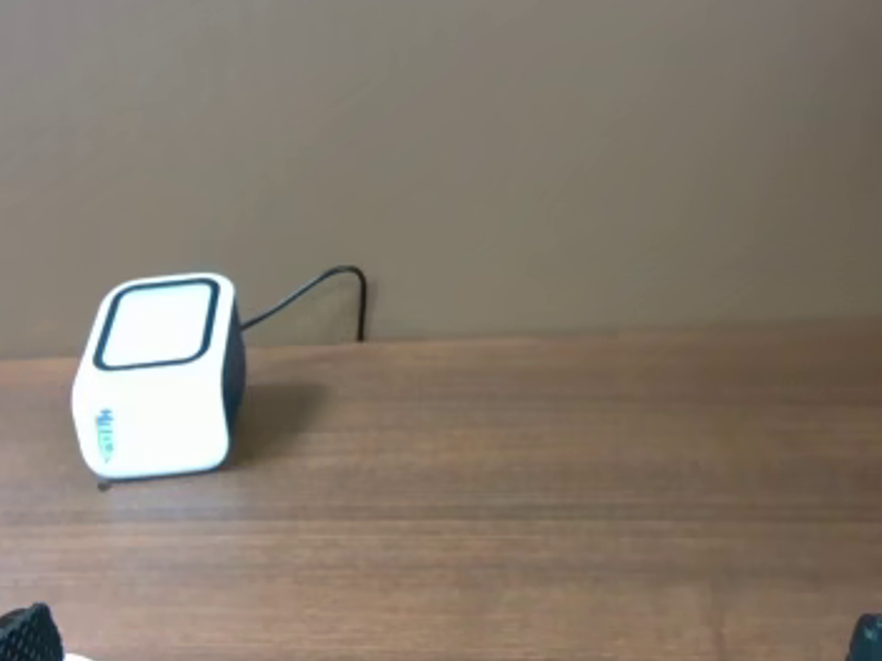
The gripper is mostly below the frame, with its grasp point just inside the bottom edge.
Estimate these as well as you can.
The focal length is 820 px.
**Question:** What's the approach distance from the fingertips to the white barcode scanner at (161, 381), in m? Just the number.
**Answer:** 0.349

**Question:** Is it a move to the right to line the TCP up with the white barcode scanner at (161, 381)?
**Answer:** no

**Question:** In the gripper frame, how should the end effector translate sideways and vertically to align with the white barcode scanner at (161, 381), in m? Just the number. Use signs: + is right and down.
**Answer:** (-0.171, 0.140)

